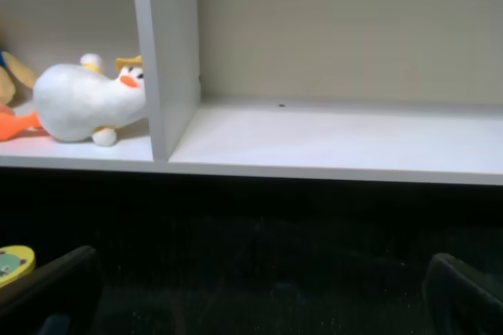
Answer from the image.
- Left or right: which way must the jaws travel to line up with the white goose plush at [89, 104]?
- Hmm, left.
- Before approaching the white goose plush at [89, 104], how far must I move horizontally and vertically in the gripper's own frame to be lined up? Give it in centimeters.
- You'd move 17.0cm left and 4.0cm down.
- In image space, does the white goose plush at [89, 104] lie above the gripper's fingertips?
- Yes.
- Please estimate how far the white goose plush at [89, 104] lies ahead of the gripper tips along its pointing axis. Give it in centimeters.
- I'd say 22.8cm.
